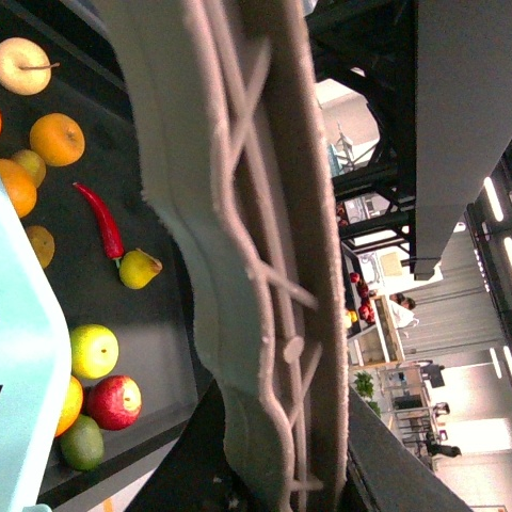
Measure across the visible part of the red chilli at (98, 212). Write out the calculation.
Real size ≈ 13.4 cm
Edge pixels: (86, 186), (119, 257)
Size in pixels = √((119 − 86)² + (257 − 186)²) = 78 px
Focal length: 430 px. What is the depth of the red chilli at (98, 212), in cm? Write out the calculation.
Depth = focal length × real size ÷ size in pixels = 430 × 13.4 ÷ 78 = 73.9 cm
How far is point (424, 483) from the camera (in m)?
0.061
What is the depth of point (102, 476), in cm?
58.2
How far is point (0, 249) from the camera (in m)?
0.217
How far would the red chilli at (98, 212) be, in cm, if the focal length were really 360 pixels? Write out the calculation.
Depth = focal length × real size ÷ size in pixels = 360 × 13.4 ÷ 78 = 61.8 cm
